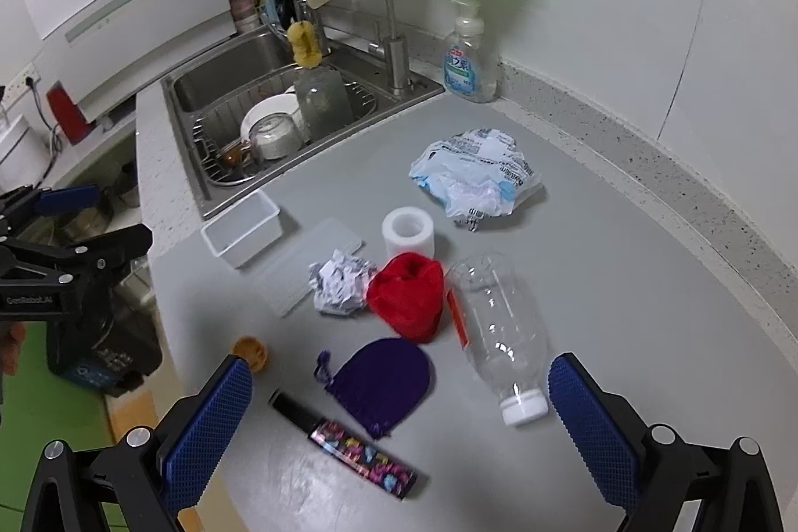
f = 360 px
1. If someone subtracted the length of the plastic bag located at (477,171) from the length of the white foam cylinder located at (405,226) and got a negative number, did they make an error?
no
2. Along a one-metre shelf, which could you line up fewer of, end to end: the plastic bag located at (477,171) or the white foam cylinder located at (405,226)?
the plastic bag
